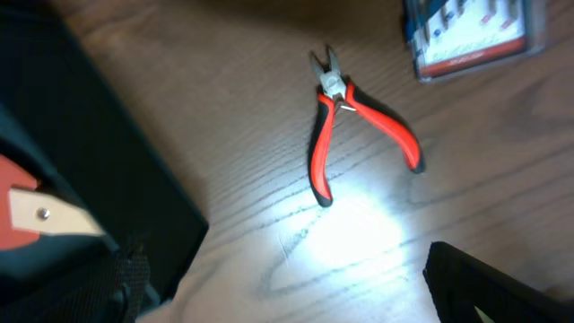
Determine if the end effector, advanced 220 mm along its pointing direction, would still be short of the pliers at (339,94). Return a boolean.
False
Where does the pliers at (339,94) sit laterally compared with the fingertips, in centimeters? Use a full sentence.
With respect to the gripper tips, the lateral displacement of the pliers at (339,94) is 3.7 cm right.
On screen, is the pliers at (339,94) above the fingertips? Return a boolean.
True.
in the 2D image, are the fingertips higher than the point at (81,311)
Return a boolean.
True.
